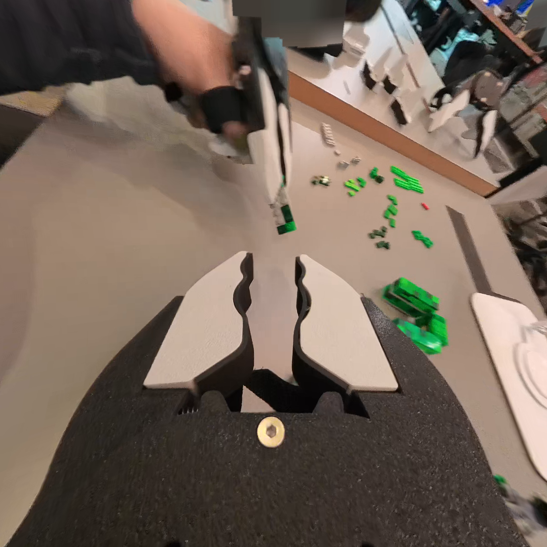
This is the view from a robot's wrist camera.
The camera sees the surface at column 194, row 33 at a depth of 17.0 cm.
The real-world distance between the white tray at column 509, row 355 and the surface at column 404, row 249 is approximately 20.3 cm.
Of the surface at column 10, row 488 and the white tray at column 509, row 355, the one nearer the lens is the surface at column 10, row 488.
